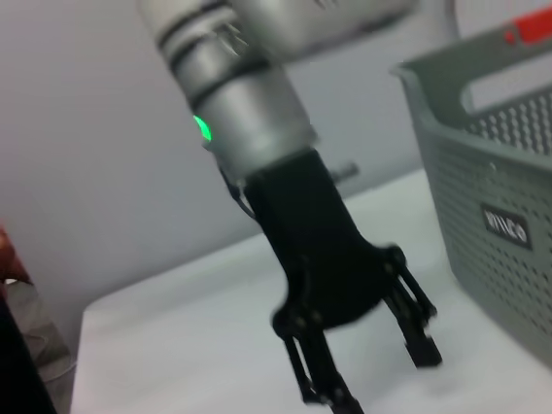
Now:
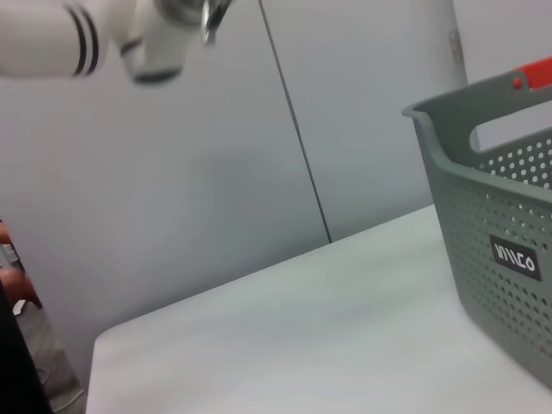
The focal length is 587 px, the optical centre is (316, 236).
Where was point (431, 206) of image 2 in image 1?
[421, 171]
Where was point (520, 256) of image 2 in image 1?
[511, 224]
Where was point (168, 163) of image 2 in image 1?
[150, 129]
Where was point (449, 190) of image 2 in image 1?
[437, 155]
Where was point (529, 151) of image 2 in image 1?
[521, 110]
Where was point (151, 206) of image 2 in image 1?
[133, 174]
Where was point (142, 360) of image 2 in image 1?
[129, 332]
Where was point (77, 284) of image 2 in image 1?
[61, 255]
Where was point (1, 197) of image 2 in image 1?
out of view
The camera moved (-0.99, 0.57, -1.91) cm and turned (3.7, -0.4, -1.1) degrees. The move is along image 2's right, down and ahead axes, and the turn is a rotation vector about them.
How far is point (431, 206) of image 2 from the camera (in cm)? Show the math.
Same point in image 1: (421, 171)
Lens distortion: small
With the camera's turn undone = (421, 171) rotated by (-3.7, 0.4, 1.1) degrees = (426, 211)
Shift in x = 426 - 431 = -5 px, too small to triangulate
Estimated depth ≈ 88.4 cm
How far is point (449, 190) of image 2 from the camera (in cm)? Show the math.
Same point in image 1: (437, 155)
Lens distortion: small
With the camera's turn undone = (437, 155) rotated by (-3.7, 0.4, 1.1) degrees = (442, 196)
Shift in x = 442 - 449 = -7 px, too small to triangulate
Estimated depth ≈ 45.3 cm
